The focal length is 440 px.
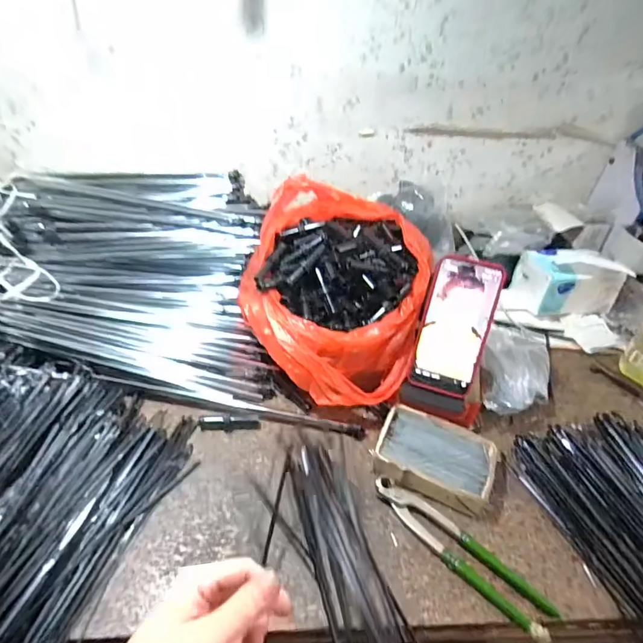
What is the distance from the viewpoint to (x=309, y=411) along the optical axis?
57.9 cm

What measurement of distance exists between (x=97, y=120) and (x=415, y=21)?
20.87 inches

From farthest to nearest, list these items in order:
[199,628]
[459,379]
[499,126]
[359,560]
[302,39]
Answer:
[499,126] > [302,39] > [459,379] > [359,560] > [199,628]

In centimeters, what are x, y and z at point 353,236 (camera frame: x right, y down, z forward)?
(4.4, -11.7, 60.2)

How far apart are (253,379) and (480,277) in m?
0.322

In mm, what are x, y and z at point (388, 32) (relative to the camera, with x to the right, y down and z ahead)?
(102, -440, 664)

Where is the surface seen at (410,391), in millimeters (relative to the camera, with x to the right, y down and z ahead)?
(113, 89, 556)

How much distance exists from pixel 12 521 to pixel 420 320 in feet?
1.577

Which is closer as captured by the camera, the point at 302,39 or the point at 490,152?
the point at 302,39

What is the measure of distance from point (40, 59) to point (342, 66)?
45.9cm

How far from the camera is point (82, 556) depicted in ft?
1.359

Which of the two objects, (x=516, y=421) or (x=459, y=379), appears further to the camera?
(x=516, y=421)

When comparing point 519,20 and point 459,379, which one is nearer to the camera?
point 459,379

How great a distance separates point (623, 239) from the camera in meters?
0.750

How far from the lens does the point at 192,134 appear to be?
2.435 feet

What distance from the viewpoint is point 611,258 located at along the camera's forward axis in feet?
2.545

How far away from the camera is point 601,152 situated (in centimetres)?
82.1

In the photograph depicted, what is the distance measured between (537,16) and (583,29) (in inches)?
3.29

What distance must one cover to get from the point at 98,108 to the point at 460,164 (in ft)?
2.072

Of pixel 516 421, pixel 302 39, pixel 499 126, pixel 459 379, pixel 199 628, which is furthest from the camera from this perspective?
pixel 499 126

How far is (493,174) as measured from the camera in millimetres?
820

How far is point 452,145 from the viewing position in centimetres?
78.6

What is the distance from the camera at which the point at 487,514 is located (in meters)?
0.491
